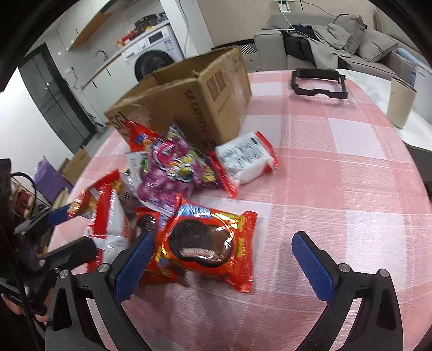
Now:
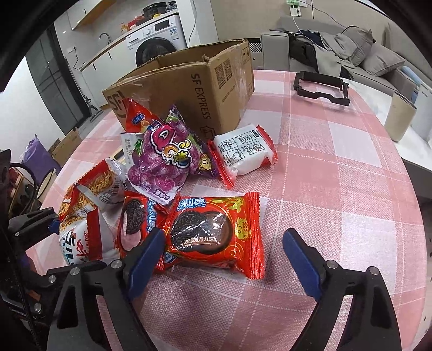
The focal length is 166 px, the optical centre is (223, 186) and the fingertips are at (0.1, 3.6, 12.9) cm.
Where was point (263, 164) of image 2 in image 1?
[265, 171]
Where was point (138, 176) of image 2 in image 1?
[146, 193]
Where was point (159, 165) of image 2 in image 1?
[165, 181]
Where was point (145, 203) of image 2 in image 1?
[157, 218]
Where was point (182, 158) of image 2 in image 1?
[185, 173]
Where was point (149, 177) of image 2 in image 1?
[157, 193]
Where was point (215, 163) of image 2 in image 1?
[218, 174]
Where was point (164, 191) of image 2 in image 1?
[172, 205]
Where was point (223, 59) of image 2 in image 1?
[214, 71]
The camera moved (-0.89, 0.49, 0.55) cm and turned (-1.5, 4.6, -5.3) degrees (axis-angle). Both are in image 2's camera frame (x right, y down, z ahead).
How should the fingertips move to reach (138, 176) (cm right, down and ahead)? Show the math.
Same point in image 1: (146, 193)
Lens distortion: small
Corrected for the turn = (146, 193) rotated by (1.5, -4.6, 5.3) degrees = (129, 181)
Parallax in x = 129 - 138 = -9 px, too small to triangulate
Depth ≈ 13.4 cm
Right of the camera ≈ -7.6 cm
Down from the camera ≈ -0.9 cm
Offset = (right, down, depth) - fingertips = (-7.6, -0.9, 13.4) - (0.1, 3.6, 12.9) = (-7.7, -4.5, 0.5) cm
Would closing now pinch that exact spot? no
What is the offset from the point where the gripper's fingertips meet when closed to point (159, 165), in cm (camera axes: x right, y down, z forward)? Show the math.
Same point in image 1: (165, 181)
Lens distortion: small
Corrected for the turn = (165, 181) rotated by (1.5, -4.6, 5.3) degrees = (150, 170)
Parallax in x = 150 - 159 = -9 px, too small to triangulate
Depth ≈ 13.4 cm
Right of the camera ≈ -5.5 cm
Down from the camera ≈ -1.8 cm
Offset = (right, down, depth) - fingertips = (-5.5, -1.8, 13.4) - (0.1, 3.6, 12.9) = (-5.6, -5.4, 0.5) cm
Would closing now pinch that exact spot? no
